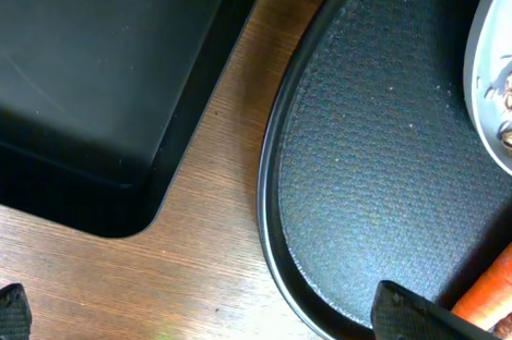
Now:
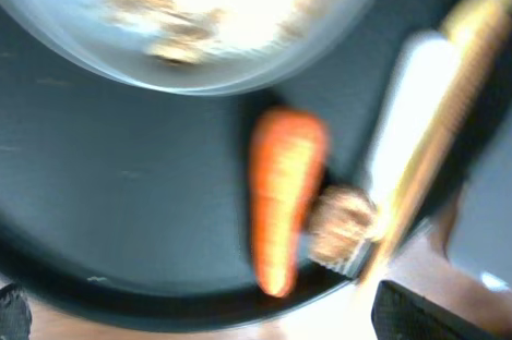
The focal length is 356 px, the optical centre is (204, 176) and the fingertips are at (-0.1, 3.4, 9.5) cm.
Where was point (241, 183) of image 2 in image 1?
[474, 262]
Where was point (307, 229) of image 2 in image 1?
out of view
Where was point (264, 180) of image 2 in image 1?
out of view
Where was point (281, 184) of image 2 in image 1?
out of view
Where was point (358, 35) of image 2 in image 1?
out of view
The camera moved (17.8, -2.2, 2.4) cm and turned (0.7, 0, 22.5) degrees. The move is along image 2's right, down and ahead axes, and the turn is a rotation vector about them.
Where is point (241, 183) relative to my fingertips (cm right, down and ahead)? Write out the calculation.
In image 1: (474, 262)
Lens distortion: small
With the camera's turn undone = (474, 262) rotated by (-0.7, 0, -22.5) degrees = (488, 156)
Disparity in x = 488 - 241 = 247 px
Pixels from centre = 488 - 204 = 284 px
Depth = (focal length · move right - pixels from centre · move ahead) / disparity = (356 · 17.8 - 284 · 2.4) / 247 = (6336.8 - 681.6) / 247 = 5655.2 / 247 = 22.9 cm
Right of the camera = (x - centre x) · depth / focal length = (241 - 204) · 22.9 / 356 = 2.4 cm
Down from the camera = (y - centre y) · depth / focal length = (183 - 176) · 22.9 / 356 = 0.5 cm
From the fingertips = (right, down, depth) - fingertips = (2.4, 0.5, 22.9) - (-0.1, 3.4, 9.5) = (2.5, -2.9, 13.4) cm
Between the fingers? no
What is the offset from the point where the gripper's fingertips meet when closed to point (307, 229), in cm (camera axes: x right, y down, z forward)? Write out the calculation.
In image 1: out of view, so can't triangulate
Depth ≈ 22.7 cm
Right of the camera = (x - centre x) · depth / focal length = (307 - 204) · 22.7 / 356 = 6.6 cm
Down from the camera = (y - centre y) · depth / focal length = (229 - 176) · 22.7 / 356 = 3.4 cm
From the fingertips = (right, down, depth) - fingertips = (6.6, 3.4, 22.7) - (-0.1, 3.4, 9.5) = (6.7, 0.0, 13.2) cm
Between the fingers? no
